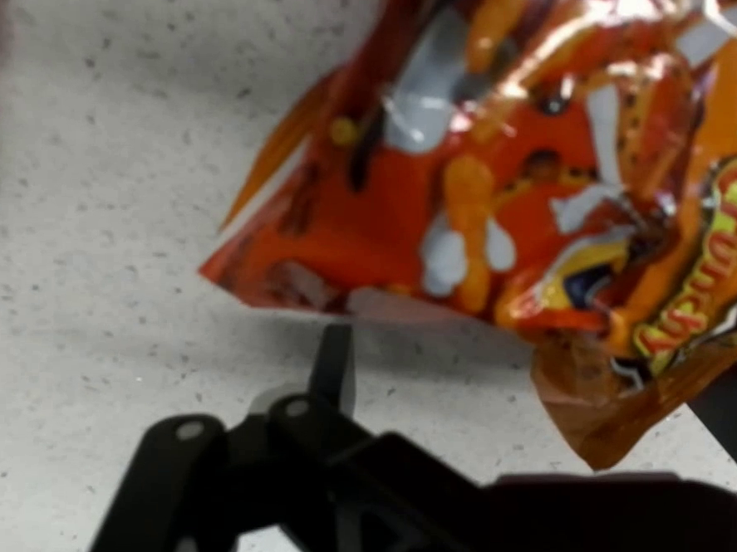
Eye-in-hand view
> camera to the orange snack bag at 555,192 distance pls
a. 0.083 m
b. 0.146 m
a. 0.083 m
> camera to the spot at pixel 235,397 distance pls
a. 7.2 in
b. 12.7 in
a. 7.2 in
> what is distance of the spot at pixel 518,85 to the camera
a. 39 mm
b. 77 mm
b. 77 mm
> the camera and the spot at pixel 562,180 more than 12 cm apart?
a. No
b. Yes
a. No
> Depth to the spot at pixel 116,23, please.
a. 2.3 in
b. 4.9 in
b. 4.9 in
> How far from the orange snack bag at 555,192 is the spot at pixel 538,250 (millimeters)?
9 mm
